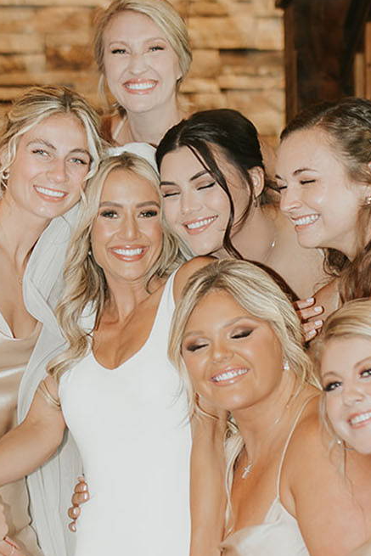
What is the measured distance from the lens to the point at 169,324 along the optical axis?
2689mm

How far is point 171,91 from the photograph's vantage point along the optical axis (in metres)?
3.33

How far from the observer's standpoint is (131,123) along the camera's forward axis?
339cm

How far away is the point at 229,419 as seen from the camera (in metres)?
2.65

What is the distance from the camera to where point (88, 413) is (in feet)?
8.79

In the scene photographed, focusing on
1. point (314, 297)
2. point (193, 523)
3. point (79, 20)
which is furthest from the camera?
point (79, 20)

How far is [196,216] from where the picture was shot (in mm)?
2826

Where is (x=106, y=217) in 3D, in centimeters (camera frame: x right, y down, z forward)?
(-18, -13, 284)

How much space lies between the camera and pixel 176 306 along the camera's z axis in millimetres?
2622

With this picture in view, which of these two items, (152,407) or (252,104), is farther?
(252,104)

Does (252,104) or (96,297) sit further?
(252,104)

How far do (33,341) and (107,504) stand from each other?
1.70ft

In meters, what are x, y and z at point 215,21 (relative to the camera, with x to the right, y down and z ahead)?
(0.14, -1.24, 6.29)

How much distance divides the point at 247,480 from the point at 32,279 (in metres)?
0.78

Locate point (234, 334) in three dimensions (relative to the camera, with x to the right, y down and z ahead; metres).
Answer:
(0.09, 0.11, 2.45)

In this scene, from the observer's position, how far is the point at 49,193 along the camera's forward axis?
2.94m

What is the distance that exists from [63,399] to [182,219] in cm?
48

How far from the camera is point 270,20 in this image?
633 centimetres

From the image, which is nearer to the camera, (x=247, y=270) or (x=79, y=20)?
(x=247, y=270)

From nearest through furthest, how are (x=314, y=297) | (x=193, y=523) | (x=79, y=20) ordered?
(x=193, y=523) < (x=314, y=297) < (x=79, y=20)

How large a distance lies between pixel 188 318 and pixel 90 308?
17.0 inches

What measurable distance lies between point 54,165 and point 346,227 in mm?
703

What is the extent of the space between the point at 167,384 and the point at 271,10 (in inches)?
159
